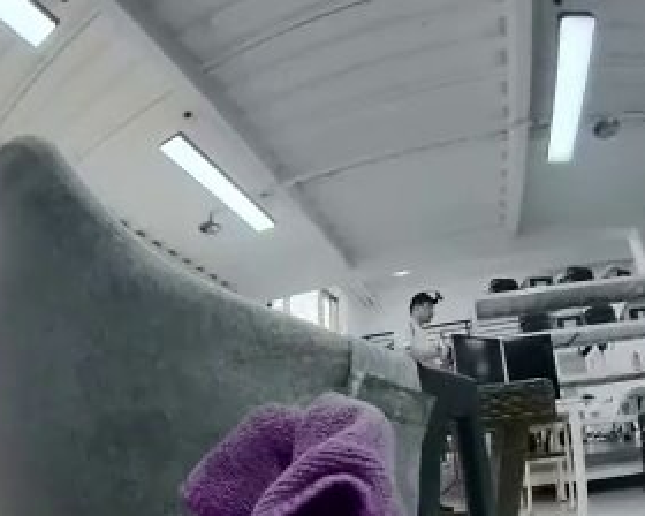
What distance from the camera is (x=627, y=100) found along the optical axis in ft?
7.46

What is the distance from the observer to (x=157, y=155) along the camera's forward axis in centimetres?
311.4

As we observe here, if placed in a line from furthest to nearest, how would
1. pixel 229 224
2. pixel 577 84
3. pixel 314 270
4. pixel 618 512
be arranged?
pixel 314 270
pixel 229 224
pixel 577 84
pixel 618 512

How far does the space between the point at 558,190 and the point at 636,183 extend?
0.90m

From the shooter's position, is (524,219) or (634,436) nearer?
(634,436)

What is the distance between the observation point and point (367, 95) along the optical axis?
8.793 ft

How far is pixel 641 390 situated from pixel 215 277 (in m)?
5.31

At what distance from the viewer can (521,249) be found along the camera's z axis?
3.78 meters

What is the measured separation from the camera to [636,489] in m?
1.69

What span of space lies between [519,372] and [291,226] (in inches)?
111.76

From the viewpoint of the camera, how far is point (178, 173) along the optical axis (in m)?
3.33

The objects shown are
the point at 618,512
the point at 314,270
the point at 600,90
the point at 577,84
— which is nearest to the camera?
the point at 618,512

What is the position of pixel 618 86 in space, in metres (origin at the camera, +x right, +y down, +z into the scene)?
(2.157, -1.539, 2.203)

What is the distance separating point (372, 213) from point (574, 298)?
7.540 ft

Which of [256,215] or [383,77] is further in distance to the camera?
[256,215]

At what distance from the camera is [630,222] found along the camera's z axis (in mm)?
3288

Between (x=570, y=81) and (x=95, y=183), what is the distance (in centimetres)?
388.5

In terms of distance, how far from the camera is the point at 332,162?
129.46 inches

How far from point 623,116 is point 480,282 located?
149.11 inches

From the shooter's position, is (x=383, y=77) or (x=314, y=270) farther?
(x=314, y=270)

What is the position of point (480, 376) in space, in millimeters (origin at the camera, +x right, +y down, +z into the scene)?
(1043, 744, 2056)

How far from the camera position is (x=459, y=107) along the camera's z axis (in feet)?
8.82

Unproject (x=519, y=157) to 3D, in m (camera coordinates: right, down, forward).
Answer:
(1.637, -0.959, 2.838)
